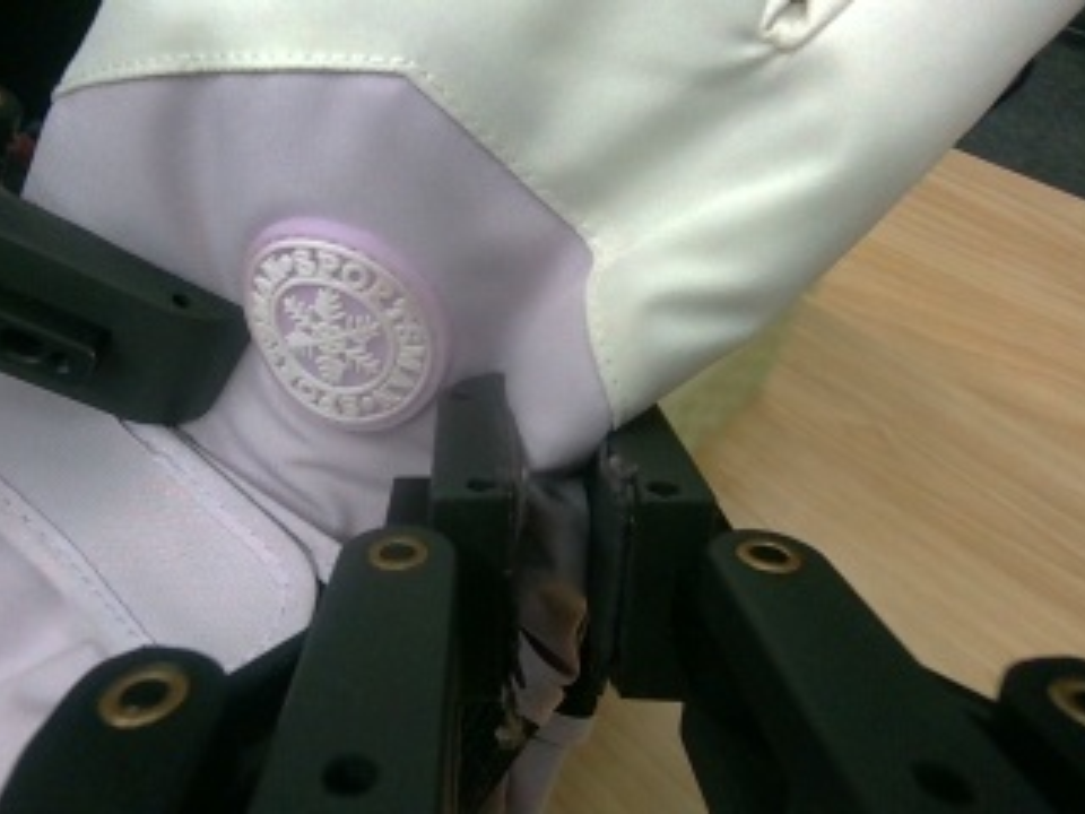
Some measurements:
**Question:** The round embossed badge — how wide is it in reality?
a: 2.7 centimetres b: 0.6 centimetres c: 5.6 centimetres d: 1.3 centimetres
**Answer:** a

**Question:** i need the depth for the glove
a: 12.3 centimetres b: 7.7 centimetres
**Answer:** b

**Question:** How far is the round embossed badge from where the picture was taken?
a: 38.6 centimetres b: 18.1 centimetres c: 4.0 centimetres d: 8.5 centimetres
**Answer:** d

